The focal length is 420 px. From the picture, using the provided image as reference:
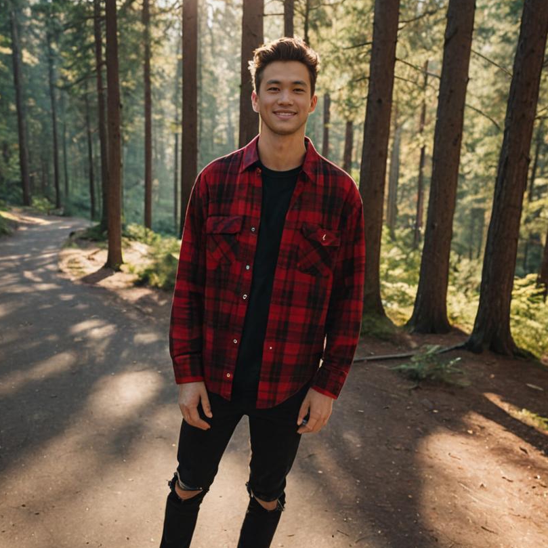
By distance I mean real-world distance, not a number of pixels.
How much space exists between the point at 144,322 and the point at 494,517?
6.91 metres

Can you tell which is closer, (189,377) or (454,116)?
(189,377)

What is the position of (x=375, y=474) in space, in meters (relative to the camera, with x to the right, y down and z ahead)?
(1.01, 2.02, 4.27)

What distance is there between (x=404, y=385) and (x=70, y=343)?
559 centimetres

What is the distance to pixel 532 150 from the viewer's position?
1069 inches

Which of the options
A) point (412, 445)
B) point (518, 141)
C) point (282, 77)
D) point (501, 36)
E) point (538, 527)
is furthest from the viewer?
point (501, 36)

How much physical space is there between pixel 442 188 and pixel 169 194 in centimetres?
5759

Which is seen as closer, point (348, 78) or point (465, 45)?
point (465, 45)

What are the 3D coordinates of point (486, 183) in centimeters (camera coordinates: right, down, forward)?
(1253, -538, 2614)

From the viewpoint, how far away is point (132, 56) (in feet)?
64.5

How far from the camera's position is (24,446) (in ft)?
13.4

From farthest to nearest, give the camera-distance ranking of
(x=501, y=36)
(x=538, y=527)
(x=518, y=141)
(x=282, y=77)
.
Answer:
(x=501, y=36), (x=518, y=141), (x=538, y=527), (x=282, y=77)

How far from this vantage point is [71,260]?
47.0 ft

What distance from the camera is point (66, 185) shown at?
1539 inches

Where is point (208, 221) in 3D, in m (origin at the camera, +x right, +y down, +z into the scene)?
(-0.35, -0.27, 2.19)

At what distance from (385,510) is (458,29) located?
8.91 metres

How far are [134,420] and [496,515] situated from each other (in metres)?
3.78

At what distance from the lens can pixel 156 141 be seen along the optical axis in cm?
5206

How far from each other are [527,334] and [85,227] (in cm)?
2392

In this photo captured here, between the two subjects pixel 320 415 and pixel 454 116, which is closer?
pixel 320 415

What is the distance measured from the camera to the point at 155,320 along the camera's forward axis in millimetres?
8942

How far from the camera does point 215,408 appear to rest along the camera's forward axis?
2.21 meters

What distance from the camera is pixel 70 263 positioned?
14.0 metres
